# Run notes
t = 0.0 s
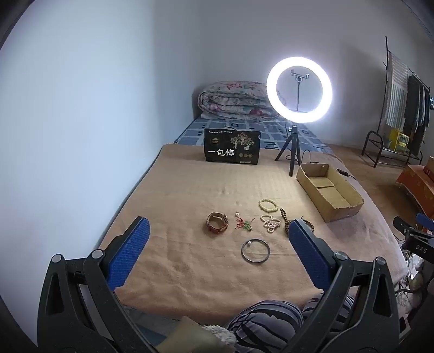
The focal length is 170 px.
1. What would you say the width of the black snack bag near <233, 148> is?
Approximately 0.141 m.
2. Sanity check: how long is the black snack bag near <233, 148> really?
Approximately 0.238 m.
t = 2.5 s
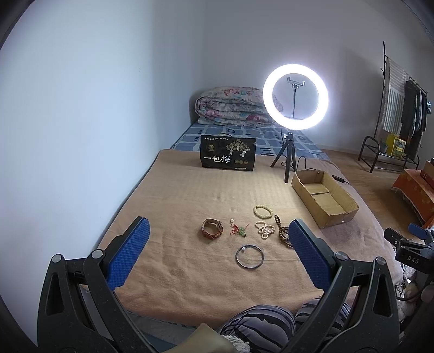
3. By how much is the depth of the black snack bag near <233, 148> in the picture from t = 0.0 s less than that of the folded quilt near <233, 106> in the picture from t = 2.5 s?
0.616 m.
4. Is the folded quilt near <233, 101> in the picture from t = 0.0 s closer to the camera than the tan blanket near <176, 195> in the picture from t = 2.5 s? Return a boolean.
False
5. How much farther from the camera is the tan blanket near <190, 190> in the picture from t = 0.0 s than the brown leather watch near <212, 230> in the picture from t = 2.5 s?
0.121 m.
